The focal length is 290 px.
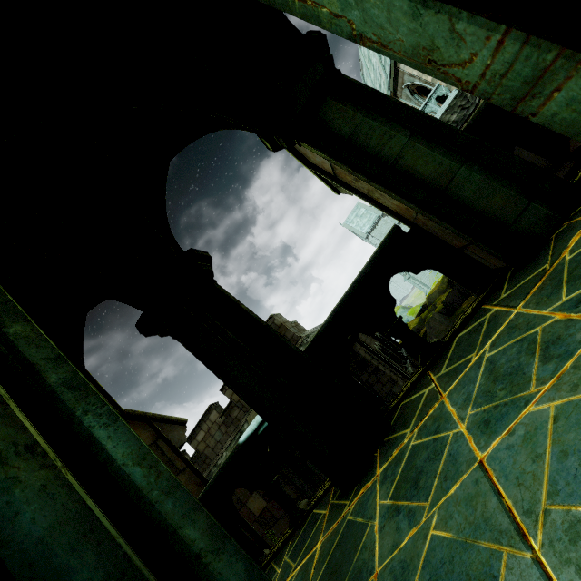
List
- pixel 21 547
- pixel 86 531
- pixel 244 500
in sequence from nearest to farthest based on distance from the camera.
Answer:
1. pixel 21 547
2. pixel 86 531
3. pixel 244 500

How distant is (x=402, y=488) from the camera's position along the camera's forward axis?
2.14 metres

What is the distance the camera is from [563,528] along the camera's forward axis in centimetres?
100

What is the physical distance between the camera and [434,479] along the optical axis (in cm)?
186

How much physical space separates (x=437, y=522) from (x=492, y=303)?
87.1 inches

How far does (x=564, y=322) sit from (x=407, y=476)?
150cm

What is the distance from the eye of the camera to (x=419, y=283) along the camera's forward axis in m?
51.3

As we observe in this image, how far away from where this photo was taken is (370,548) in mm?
1997

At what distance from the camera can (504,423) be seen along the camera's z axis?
162 cm

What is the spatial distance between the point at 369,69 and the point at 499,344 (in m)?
28.1

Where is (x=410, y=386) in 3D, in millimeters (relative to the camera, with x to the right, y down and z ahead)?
(1427, 1137, 3447)

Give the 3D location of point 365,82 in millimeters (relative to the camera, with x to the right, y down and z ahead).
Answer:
(6892, -19174, 26734)

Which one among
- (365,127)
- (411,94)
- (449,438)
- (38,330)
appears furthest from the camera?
(411,94)

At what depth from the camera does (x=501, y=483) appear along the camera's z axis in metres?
1.36

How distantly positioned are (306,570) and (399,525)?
1508 mm

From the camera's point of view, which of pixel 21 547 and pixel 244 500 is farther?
pixel 244 500

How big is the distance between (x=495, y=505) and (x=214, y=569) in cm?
122

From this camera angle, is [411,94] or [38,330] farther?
[411,94]

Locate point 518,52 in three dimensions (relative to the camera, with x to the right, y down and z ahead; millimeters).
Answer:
(543, -567, 691)

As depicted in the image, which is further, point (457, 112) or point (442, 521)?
point (457, 112)

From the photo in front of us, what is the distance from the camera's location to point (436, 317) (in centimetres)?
1867

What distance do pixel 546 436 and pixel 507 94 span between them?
4.65 ft

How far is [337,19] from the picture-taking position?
95 cm
